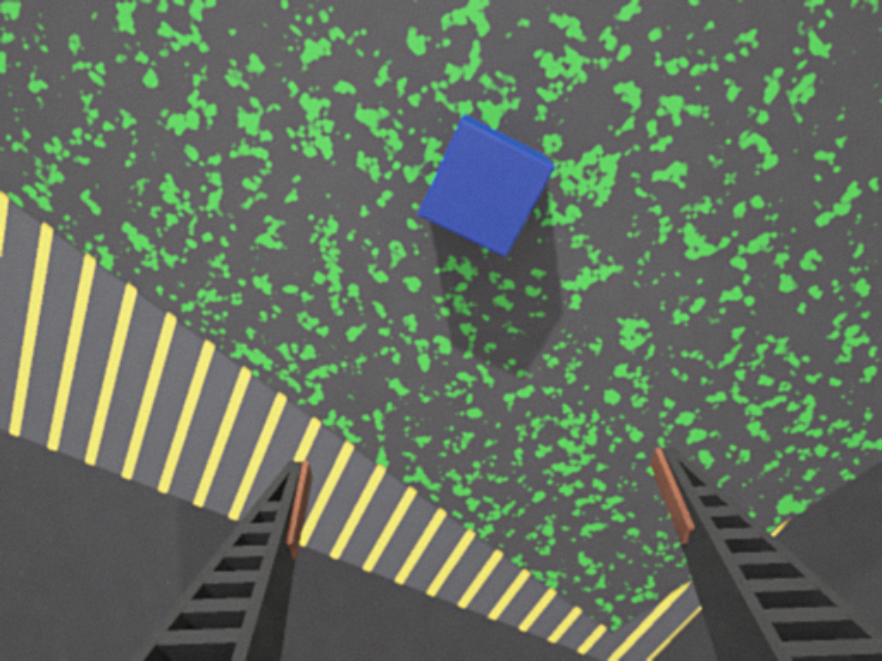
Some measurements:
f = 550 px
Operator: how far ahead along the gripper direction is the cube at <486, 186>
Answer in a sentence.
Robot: Along where the gripper points, the separation between its tips and the cube at <486, 186> is 9.8 centimeters.
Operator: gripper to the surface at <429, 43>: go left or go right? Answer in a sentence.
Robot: To center on the surface at <429, 43>, the arm must translate left.
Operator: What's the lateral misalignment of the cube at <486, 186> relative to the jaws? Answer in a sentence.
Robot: To line the gripper up with the cube at <486, 186>, it needs to move 0.8 centimeters to the right.
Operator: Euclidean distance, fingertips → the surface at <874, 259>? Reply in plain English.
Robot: Straight-line range from the fingertips to the surface at <874, 259>: 21.3 centimeters.
